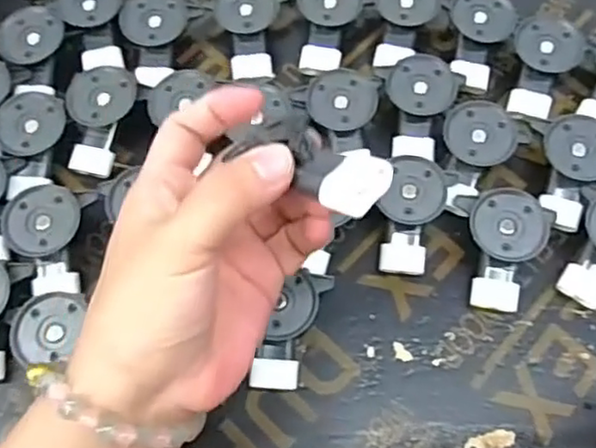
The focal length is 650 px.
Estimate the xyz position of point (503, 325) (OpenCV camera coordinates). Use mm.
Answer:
(118, 58, 373)

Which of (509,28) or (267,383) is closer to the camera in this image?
(267,383)

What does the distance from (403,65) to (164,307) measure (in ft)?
0.81

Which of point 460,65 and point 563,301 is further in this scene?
point 460,65

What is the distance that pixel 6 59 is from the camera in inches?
16.31

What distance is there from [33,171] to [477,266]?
0.28 m

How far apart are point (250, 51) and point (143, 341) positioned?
0.26 metres

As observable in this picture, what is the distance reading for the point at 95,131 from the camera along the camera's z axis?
1.335ft

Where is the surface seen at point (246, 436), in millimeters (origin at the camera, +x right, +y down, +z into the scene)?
(-28, 115, 351)

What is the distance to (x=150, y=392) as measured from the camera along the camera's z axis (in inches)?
9.58

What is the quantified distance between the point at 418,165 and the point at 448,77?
0.218 feet

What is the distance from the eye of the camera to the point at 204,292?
24.3cm

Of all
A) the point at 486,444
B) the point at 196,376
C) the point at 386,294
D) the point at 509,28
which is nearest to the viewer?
the point at 196,376

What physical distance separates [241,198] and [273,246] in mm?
62

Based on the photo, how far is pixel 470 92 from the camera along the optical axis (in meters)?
0.43

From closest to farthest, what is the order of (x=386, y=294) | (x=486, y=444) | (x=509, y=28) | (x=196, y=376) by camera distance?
1. (x=196, y=376)
2. (x=486, y=444)
3. (x=386, y=294)
4. (x=509, y=28)

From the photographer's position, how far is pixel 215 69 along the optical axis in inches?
17.53

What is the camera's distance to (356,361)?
36.6 centimetres

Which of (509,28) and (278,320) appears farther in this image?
(509,28)

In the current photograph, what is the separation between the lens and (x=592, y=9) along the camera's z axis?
0.46 meters

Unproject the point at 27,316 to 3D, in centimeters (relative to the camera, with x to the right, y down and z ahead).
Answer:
(-14.6, 5.0, 35.0)

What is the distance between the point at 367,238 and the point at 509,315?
94mm

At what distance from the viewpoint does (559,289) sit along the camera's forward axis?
1.237 feet
